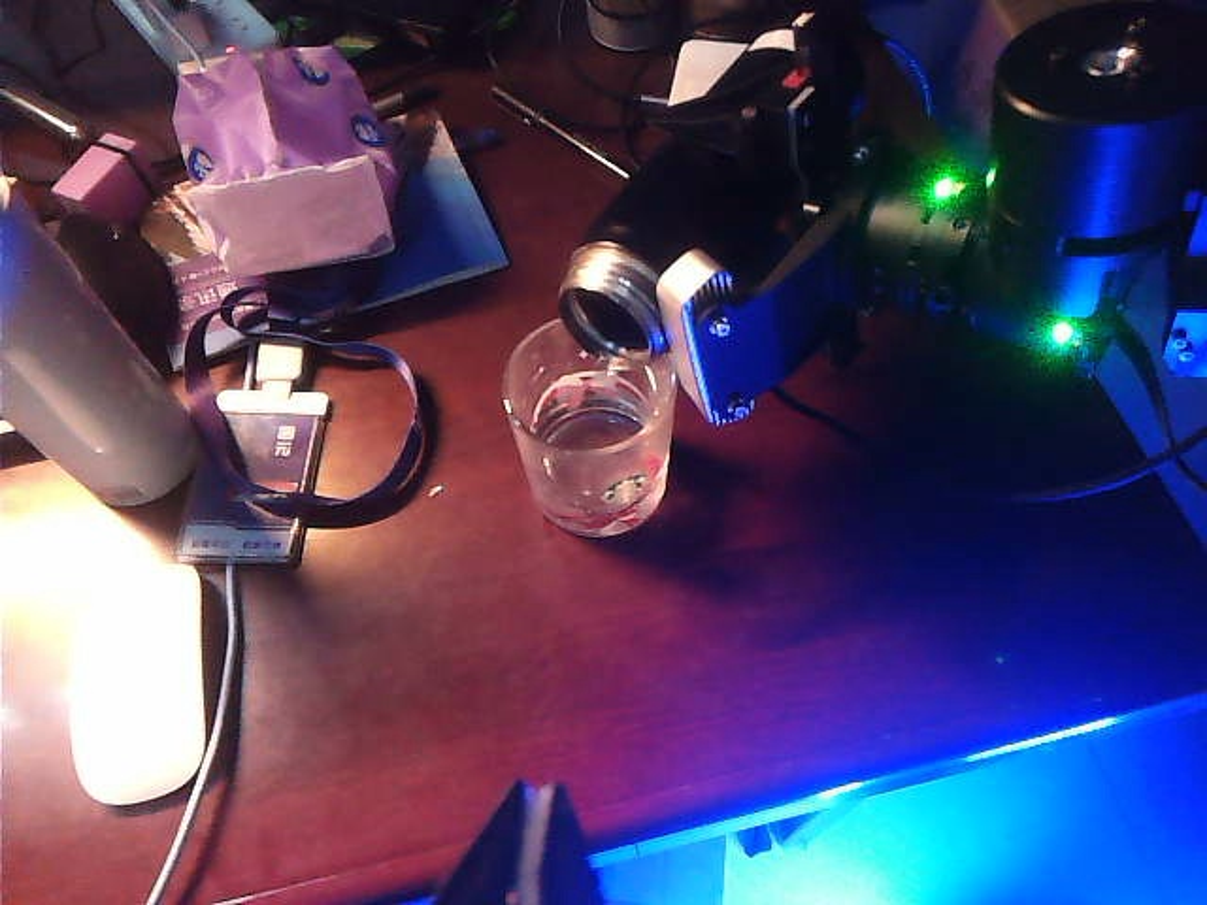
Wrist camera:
Which is horizontally closer to the left edge of the image, the white mouse or the cup?
the white mouse
Cropping slivers off the image's upper edge, which object is lost sooner, the white mouse or the cup?
the cup
In which direction, right or left, would the white mouse travel across the frame if it were brought toward the middle?
right
If the screen darkens row by row starting at the bottom, which of the white mouse or the cup goes dark first?
the white mouse
